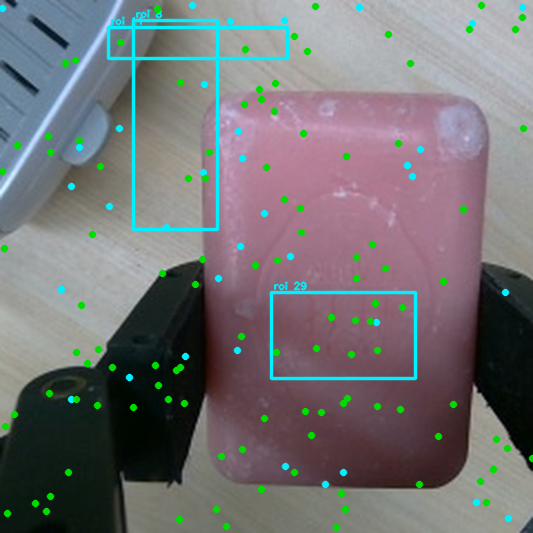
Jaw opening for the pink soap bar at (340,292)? 5 cm
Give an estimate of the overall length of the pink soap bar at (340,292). 7 cm
